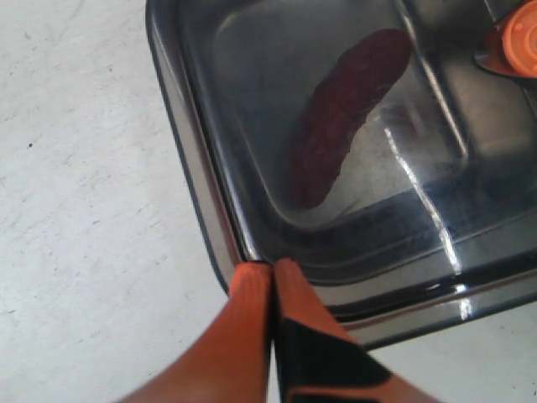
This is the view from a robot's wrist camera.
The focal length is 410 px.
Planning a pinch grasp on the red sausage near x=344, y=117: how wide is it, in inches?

1.1 in

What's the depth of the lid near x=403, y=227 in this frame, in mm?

204 mm

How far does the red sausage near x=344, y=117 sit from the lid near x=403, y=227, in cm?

6.2 cm

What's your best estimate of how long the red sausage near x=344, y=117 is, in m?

0.095 m

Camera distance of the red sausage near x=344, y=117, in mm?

193 mm

